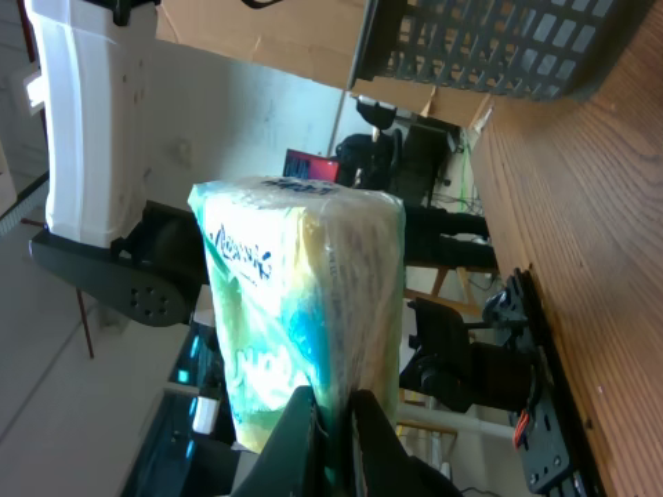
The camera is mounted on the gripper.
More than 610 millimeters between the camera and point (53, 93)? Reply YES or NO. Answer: NO.
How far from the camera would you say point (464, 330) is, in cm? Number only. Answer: 43.3
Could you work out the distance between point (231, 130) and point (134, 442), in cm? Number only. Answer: 264.6
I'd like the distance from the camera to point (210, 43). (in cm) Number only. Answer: 77.0
